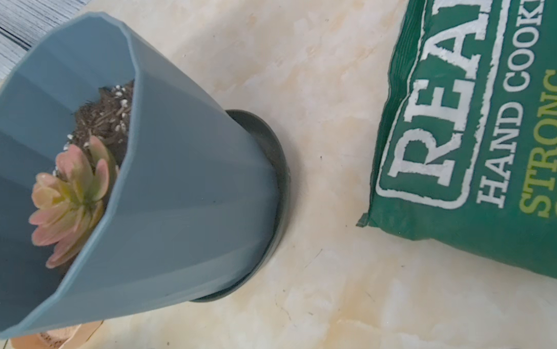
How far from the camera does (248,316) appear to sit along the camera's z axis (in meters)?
0.232

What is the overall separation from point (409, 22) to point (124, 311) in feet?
0.674

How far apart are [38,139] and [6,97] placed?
0.026 metres

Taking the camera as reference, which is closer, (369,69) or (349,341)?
(349,341)

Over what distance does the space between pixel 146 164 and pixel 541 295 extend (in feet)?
0.587

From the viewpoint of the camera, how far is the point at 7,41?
0.551 metres

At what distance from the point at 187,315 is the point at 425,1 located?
0.252 meters

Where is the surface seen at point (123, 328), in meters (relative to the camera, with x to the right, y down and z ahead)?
(-0.116, 0.110, 0.293)

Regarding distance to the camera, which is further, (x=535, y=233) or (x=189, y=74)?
(x=189, y=74)

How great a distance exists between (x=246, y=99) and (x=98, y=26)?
117 mm

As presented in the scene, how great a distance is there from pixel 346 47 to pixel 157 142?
15.5 cm

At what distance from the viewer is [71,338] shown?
30.3cm

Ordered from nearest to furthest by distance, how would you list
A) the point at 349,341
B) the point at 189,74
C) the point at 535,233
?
1. the point at 535,233
2. the point at 349,341
3. the point at 189,74

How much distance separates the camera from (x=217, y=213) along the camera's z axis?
177mm

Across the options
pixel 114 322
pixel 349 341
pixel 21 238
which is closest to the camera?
pixel 349 341

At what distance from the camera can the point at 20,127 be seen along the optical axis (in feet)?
0.725

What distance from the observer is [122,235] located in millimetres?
136

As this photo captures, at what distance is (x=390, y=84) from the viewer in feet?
0.621

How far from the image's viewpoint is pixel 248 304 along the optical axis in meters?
0.235

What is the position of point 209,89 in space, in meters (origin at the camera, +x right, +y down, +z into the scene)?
(-0.057, -0.069, 0.309)

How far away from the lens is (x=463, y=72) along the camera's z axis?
0.163 metres

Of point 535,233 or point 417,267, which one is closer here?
point 535,233

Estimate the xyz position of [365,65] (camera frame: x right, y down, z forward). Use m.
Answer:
(0.061, -0.070, 0.227)
